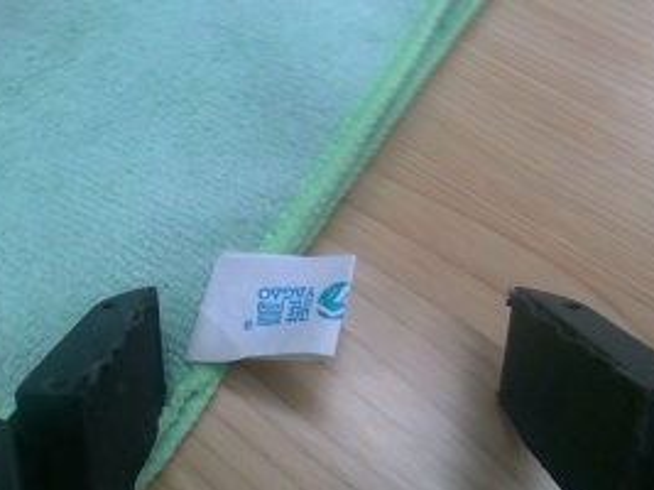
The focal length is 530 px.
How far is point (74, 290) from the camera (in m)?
0.101
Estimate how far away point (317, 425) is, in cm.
10.4
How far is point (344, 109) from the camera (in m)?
0.134
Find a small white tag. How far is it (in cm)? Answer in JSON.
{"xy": [273, 312], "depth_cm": 9.2}
